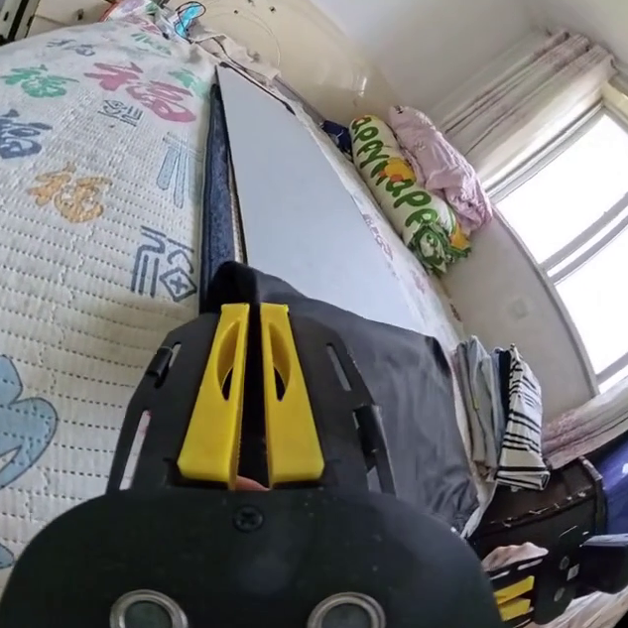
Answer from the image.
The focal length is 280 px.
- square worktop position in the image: square worktop not found
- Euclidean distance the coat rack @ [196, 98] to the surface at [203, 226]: coat rack not found
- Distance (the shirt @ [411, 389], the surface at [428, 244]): 53.4in
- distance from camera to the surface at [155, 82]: 16.2in
